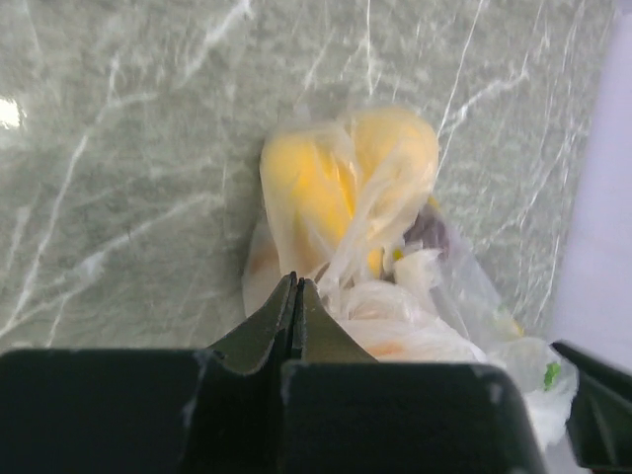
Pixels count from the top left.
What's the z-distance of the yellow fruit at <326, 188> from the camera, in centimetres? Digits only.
26.2
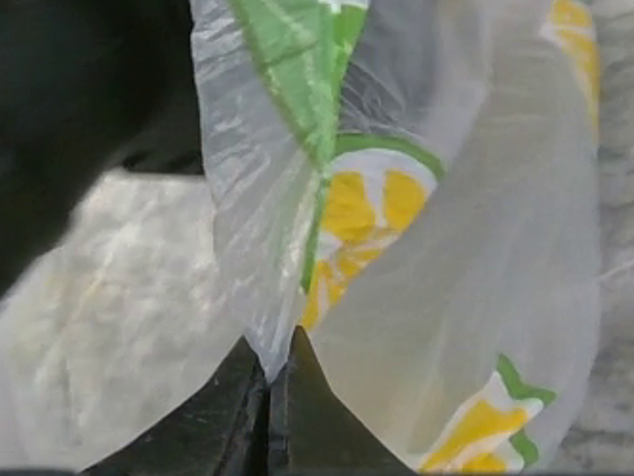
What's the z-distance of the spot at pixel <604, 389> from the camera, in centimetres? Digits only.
22.6
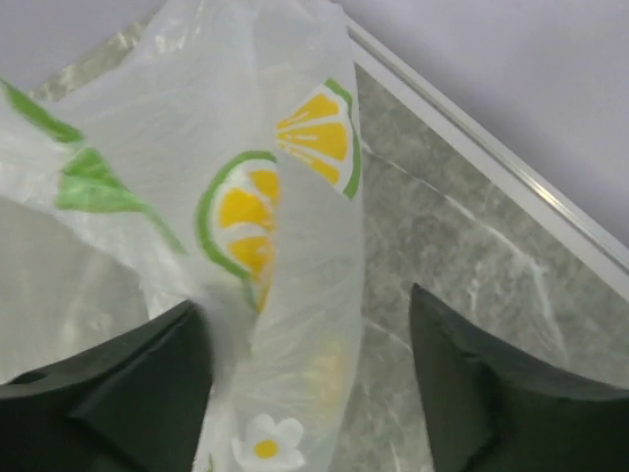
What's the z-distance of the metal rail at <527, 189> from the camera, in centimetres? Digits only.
38.4
